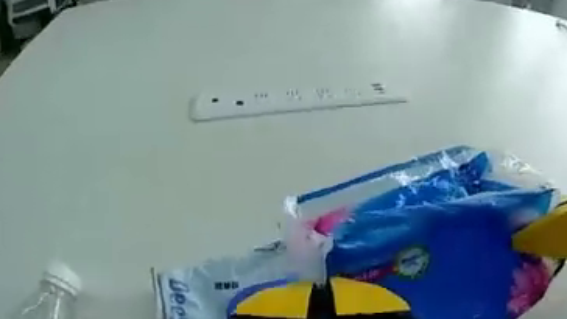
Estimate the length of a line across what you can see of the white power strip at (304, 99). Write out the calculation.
True span ≈ 28.9 cm
Edges: (190, 107), (398, 93)
Span in pixels = √((398 − 190)² + (107 − 93)²) = 208 px
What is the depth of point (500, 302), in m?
0.136
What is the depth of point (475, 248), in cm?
14.1
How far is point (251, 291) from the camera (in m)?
0.220
